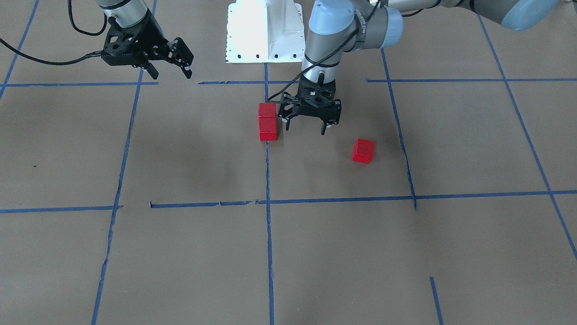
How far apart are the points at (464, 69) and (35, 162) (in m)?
1.348
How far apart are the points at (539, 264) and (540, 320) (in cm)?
13.4
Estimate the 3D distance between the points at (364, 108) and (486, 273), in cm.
55.4
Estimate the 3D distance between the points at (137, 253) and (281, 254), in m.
0.357
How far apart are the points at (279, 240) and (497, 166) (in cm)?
67.5
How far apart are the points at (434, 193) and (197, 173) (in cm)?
66.1
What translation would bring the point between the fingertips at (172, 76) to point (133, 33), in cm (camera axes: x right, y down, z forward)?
-1.7, -4.0, -15.4
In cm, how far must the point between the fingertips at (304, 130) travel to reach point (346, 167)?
17.8
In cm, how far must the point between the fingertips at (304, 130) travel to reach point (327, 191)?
18.1
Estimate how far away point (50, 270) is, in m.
0.747
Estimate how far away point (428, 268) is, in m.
0.781
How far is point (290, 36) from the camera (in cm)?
59.8
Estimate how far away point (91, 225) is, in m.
0.790
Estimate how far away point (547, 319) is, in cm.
74.9
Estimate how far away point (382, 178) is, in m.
0.880
